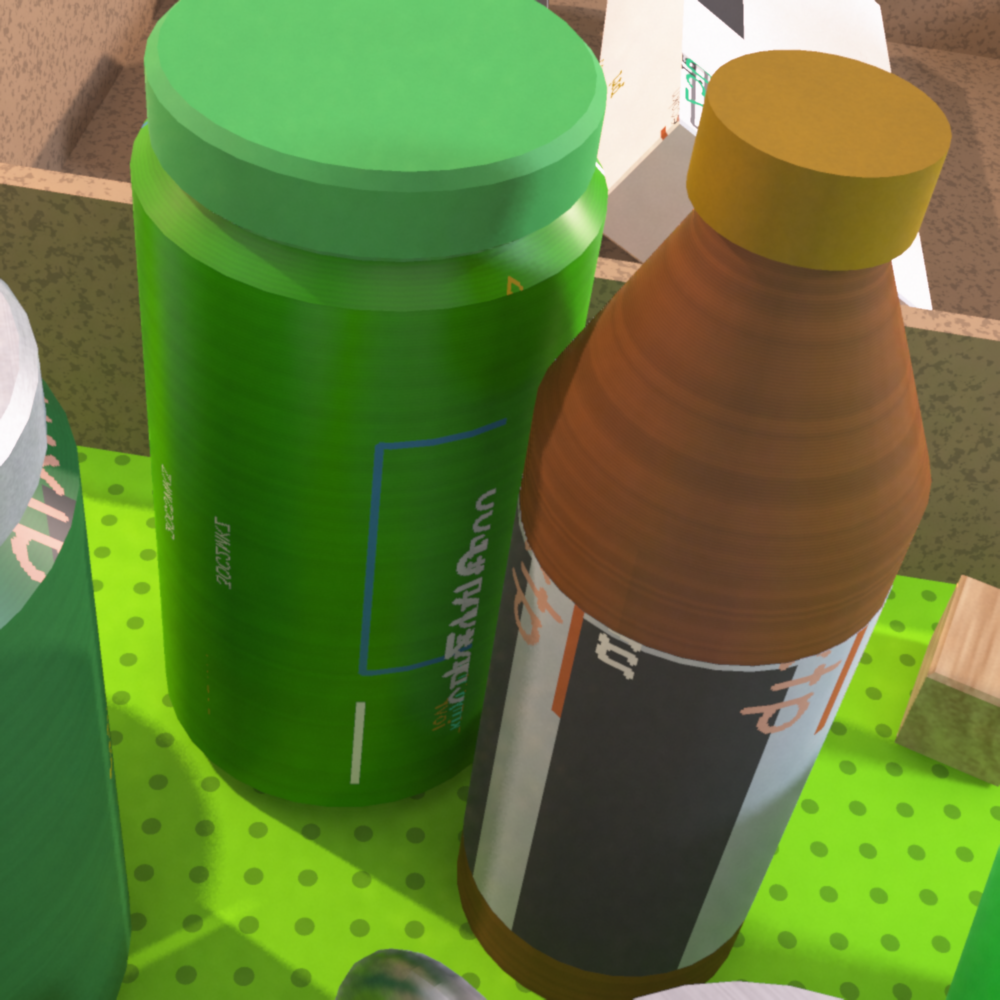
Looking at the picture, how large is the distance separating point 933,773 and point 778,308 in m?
0.18

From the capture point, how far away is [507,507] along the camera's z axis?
0.839 ft

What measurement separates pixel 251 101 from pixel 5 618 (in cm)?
8.2

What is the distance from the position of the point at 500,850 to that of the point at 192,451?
8.9cm

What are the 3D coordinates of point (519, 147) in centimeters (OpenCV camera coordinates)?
(0.3, -5.0, 21.0)

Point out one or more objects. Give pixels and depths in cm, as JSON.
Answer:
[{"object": "jar", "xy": [351, 363], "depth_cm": 21.9}]

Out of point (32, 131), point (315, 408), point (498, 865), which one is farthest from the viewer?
point (32, 131)

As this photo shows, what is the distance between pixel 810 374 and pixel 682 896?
0.11 meters

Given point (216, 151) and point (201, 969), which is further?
point (201, 969)

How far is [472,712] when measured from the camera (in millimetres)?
295

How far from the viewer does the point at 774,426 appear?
0.619ft

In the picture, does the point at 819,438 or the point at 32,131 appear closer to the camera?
the point at 819,438

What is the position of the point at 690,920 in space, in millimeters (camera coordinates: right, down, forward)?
(33, 73, 258)

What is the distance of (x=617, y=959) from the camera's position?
265mm

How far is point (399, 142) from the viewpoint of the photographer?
207 mm

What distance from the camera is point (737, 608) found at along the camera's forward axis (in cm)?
19.9

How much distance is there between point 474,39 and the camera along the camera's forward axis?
232mm

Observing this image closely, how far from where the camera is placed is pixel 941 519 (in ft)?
1.18
